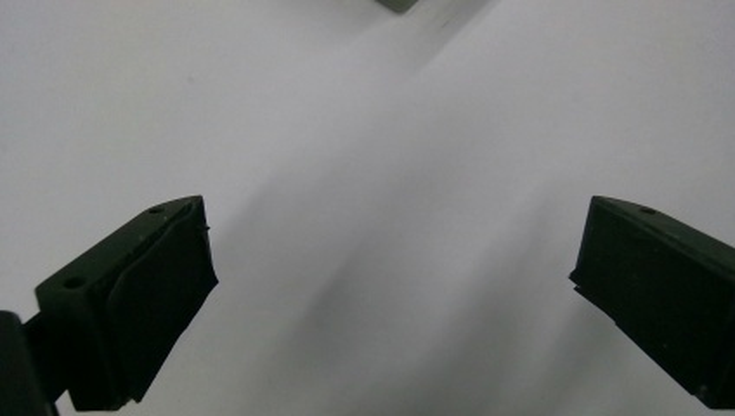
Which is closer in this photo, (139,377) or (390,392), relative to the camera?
(139,377)

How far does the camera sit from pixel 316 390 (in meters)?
0.115

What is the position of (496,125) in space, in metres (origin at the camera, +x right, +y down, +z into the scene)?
(0.047, -0.030, 0.136)

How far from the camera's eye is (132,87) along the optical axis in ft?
0.551

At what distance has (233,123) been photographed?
0.153 m

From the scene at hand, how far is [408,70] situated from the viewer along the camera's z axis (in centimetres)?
14.9

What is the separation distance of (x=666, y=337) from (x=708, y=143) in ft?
0.291

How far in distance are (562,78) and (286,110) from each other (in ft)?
0.347

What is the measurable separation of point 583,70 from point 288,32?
0.121 meters

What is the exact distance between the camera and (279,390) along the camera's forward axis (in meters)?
0.116

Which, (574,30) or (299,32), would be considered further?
(299,32)

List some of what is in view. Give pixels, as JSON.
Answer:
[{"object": "box", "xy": [397, 4]}]

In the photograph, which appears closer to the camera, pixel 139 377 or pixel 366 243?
pixel 139 377

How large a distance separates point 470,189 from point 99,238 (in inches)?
5.53

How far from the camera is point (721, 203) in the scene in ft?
0.380

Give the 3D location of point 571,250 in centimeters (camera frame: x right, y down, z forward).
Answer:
(6.5, 1.4, 11.8)

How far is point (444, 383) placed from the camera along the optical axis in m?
0.111

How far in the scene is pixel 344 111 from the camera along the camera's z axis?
5.80 inches
